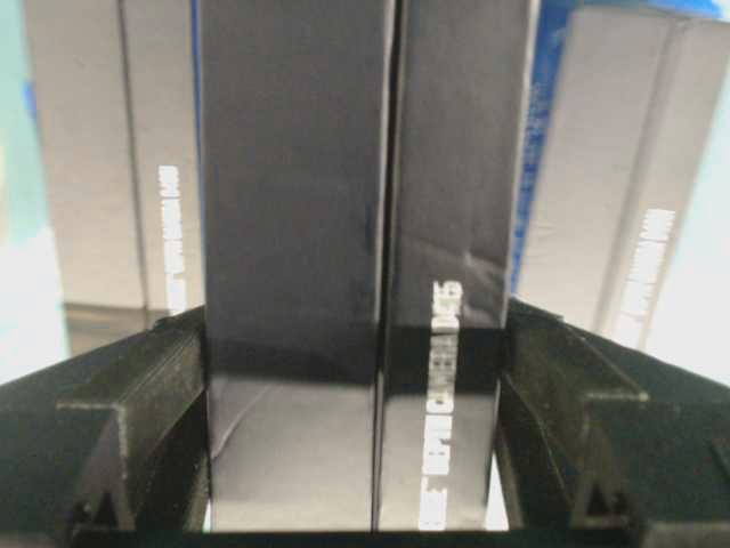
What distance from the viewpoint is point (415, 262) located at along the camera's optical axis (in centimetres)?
11.4

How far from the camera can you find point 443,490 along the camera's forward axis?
13.2cm

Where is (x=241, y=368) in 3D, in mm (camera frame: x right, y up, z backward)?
(-19, -14, -120)

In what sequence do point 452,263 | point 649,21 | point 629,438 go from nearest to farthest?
point 629,438
point 452,263
point 649,21

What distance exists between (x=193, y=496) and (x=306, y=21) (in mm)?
76

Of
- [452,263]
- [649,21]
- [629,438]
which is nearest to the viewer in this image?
[629,438]

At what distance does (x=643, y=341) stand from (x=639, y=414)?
0.648ft

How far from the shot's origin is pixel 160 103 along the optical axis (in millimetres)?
240

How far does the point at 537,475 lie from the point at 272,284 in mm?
54

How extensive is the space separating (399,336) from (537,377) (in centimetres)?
2.2

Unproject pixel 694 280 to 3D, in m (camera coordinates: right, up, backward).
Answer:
(0.155, 0.002, -0.346)

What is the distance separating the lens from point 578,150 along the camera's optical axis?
0.24 m

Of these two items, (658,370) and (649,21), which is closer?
(658,370)

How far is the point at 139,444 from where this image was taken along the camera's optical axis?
9.6cm

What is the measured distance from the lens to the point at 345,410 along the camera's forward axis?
0.413ft

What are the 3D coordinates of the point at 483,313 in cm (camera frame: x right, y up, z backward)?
(1.9, -0.5, -11.8)

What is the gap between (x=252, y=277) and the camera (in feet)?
0.38

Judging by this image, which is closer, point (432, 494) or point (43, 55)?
point (432, 494)

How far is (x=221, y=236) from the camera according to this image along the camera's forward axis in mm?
112

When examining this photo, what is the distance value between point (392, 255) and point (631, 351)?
3.9 cm

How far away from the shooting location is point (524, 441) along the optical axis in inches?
5.02

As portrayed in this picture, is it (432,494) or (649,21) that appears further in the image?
(649,21)
